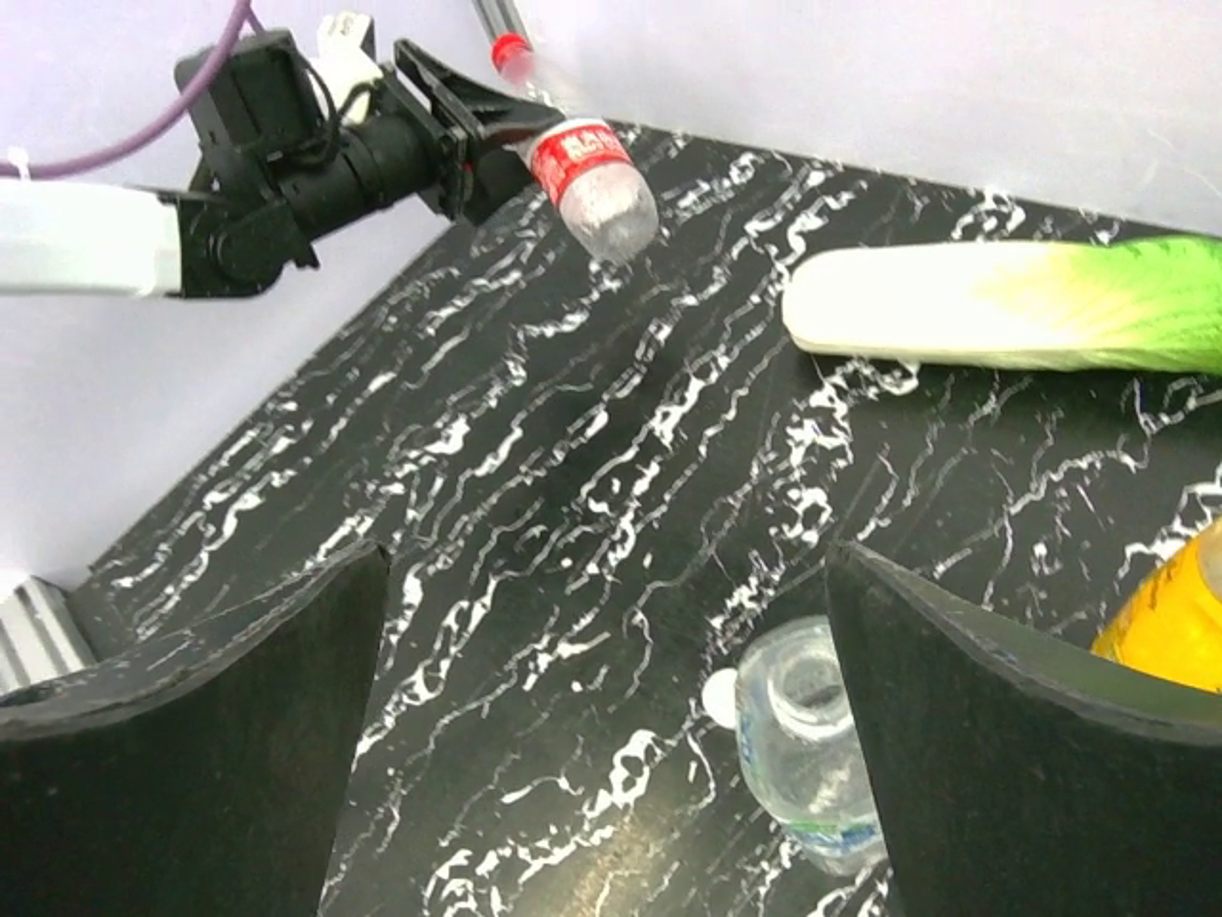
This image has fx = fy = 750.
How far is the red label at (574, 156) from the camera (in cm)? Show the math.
Real span ≈ 6.6 cm
Edge pixels: (536, 179), (613, 133)
Span in the image = √((613 - 536)² + (179 - 133)²) = 90 px
Depth = focal length × real span / span in the image = 750 × 6.6 / 90 = 55.0 cm
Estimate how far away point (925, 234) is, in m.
0.599
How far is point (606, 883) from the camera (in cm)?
40.3
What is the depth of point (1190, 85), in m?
0.461
